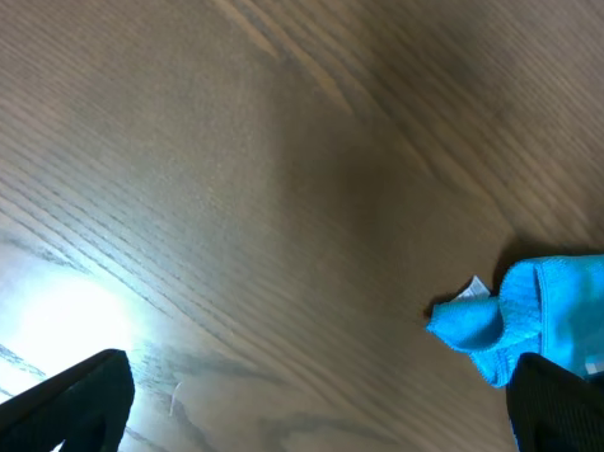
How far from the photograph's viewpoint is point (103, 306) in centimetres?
26.3

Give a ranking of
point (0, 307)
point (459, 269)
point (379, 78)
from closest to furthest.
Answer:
1. point (0, 307)
2. point (379, 78)
3. point (459, 269)

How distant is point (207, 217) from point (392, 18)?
0.191m

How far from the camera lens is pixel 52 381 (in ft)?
0.250

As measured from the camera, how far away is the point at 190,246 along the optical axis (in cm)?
27.1

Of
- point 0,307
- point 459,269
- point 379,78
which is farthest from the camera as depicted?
point 459,269

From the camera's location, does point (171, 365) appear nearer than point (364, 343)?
Yes

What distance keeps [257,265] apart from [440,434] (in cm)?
19.6

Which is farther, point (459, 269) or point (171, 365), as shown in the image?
point (459, 269)

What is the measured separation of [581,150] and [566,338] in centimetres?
15.3

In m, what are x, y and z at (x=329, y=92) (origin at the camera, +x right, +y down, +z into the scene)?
(0.019, -0.092, 0.284)

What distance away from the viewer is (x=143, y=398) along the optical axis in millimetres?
270

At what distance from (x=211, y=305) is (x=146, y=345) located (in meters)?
0.048

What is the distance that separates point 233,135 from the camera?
0.895ft

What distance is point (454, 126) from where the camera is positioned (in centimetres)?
30.4

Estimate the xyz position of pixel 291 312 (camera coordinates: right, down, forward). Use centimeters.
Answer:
(-0.7, 6.0, 28.7)

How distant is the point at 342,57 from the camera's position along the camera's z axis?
0.934 feet

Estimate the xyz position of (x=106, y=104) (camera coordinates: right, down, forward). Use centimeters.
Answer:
(-12.0, -7.5, 25.7)

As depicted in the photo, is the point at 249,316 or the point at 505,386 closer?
the point at 249,316

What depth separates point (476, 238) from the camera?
312 millimetres

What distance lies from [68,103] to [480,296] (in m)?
0.313

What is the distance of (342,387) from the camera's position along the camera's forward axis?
0.974 feet

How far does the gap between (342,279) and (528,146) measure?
0.182 meters
